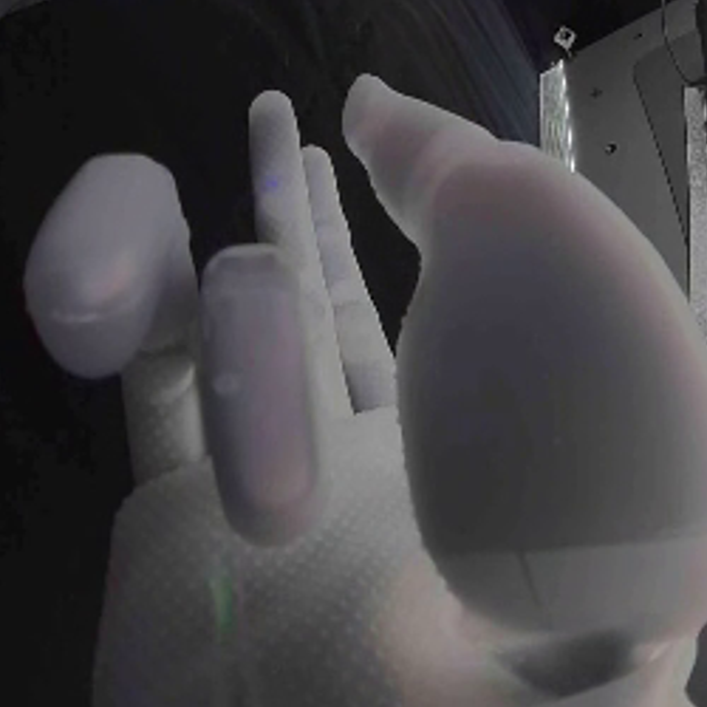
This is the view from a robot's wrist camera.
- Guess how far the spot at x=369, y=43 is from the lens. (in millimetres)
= 1033
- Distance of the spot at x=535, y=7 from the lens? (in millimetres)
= 2064
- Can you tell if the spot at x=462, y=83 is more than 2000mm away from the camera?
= No.
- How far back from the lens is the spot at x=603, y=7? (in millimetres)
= 1830
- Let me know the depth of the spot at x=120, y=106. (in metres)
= 0.551
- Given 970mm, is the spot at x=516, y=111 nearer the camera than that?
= No.
